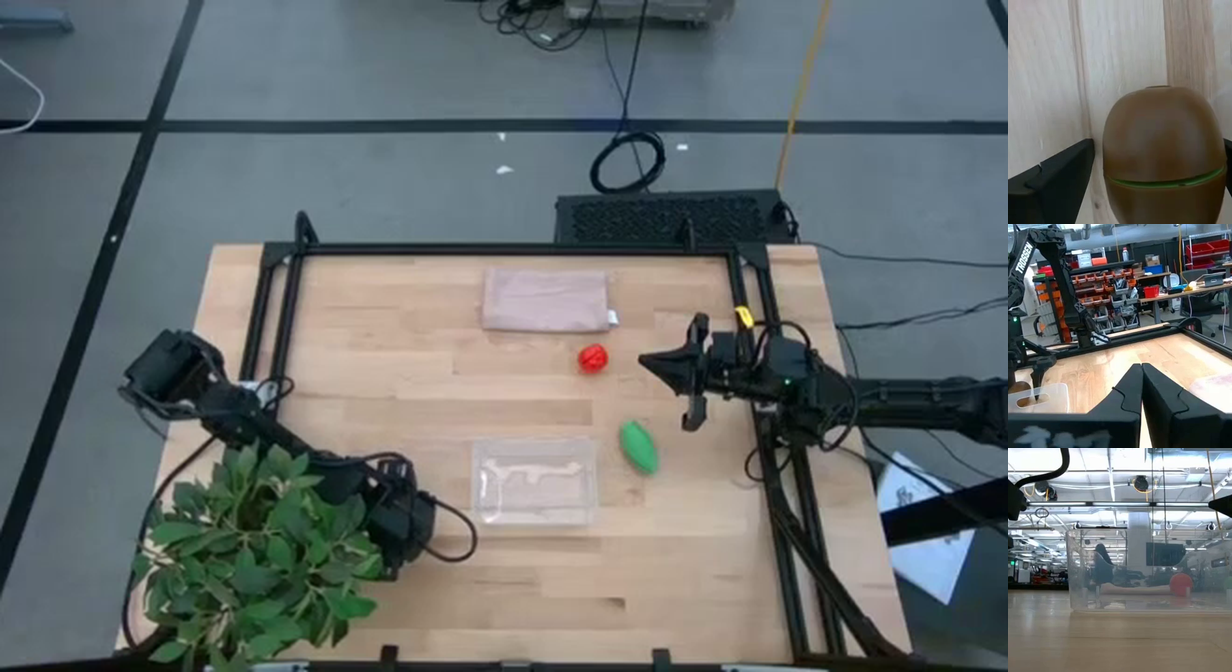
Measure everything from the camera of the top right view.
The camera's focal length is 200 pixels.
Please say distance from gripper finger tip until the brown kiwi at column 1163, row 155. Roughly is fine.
4 centimetres
